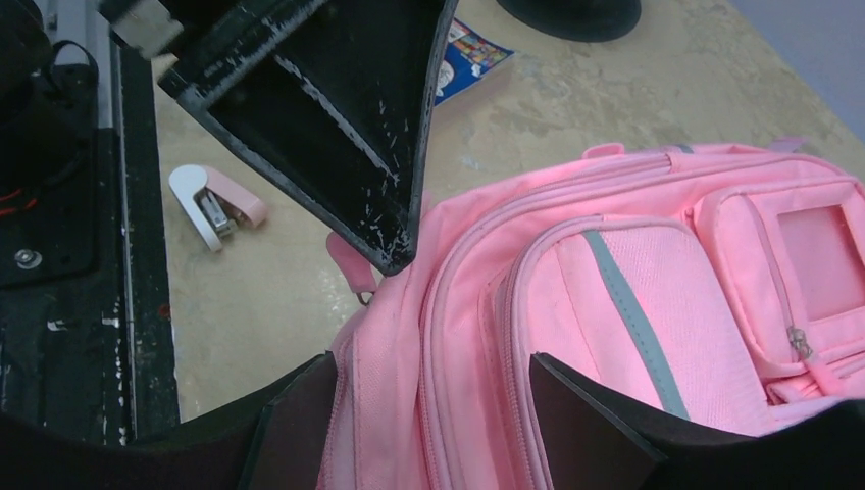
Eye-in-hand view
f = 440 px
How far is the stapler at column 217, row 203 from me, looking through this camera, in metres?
Somewhere near 0.319 m.
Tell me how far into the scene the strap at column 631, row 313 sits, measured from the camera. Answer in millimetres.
The strap at column 631, row 313 sits about 190 mm away.
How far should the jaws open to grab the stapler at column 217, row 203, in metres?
Best guess: 0.040 m.
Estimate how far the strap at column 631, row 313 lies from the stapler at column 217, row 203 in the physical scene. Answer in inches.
They're about 11.1 in apart.
